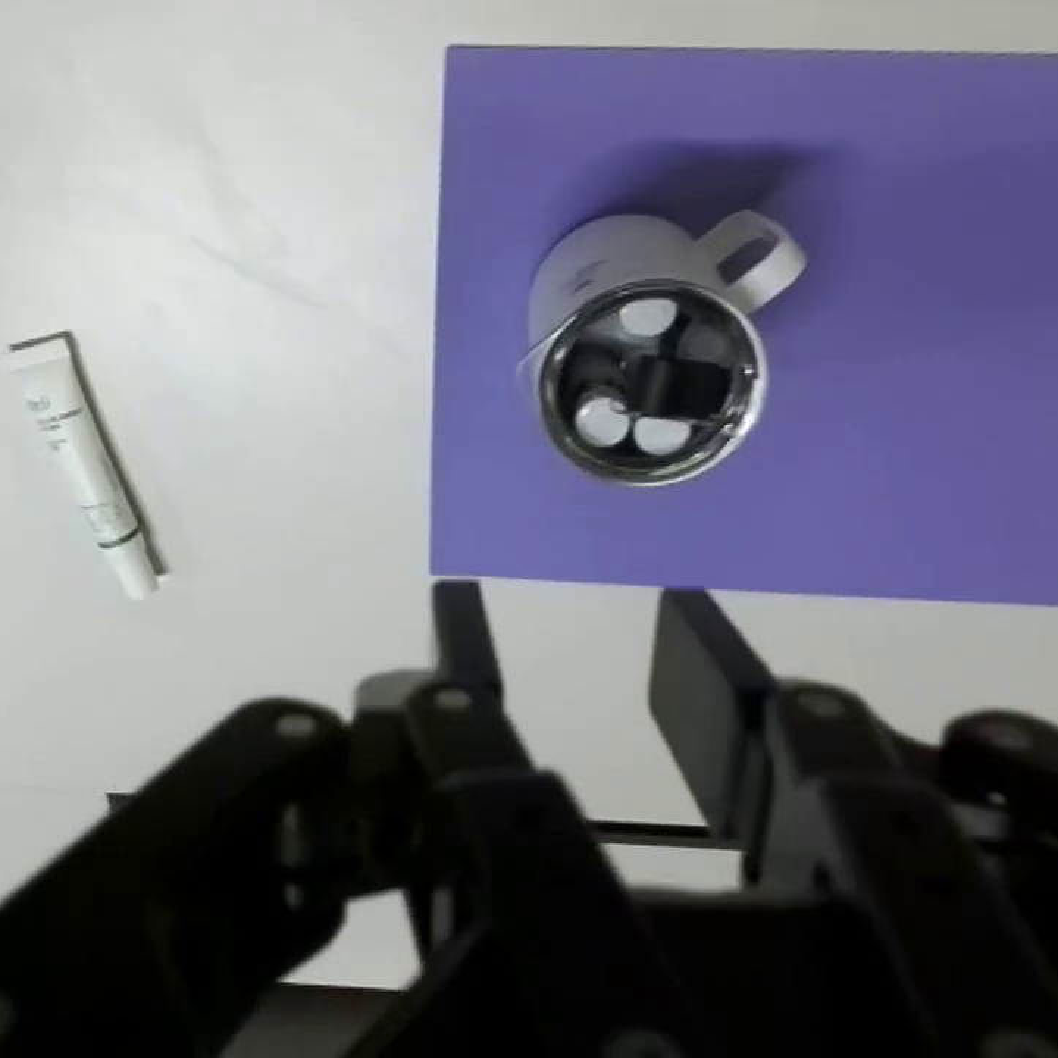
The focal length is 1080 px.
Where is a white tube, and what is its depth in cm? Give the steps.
Pixel: (81, 469)
Endpoints: (36, 338), (146, 595)
Size in pixels = sqrt((146 - 36)^2 + (595 - 338)^2) = 280 px
Actual size: about 14.4 cm
Depth = focal length * actual size / size in pixels = 1080 * 14.4 / 280 = 55.5 cm
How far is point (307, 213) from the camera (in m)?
0.484
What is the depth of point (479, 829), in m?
0.095
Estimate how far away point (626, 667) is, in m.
0.598
